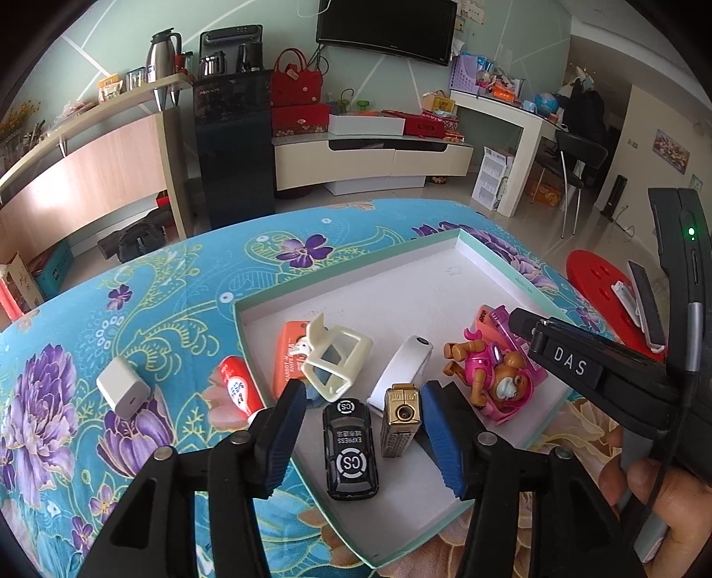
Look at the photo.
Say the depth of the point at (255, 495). 6.2 cm from the camera.
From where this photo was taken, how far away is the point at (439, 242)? The point at (439, 242) sits about 32.8 cm away.
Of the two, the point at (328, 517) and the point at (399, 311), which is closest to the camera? That's the point at (328, 517).
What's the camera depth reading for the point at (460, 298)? Approximately 28.4 cm.
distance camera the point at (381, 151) It's about 124.8 cm away.
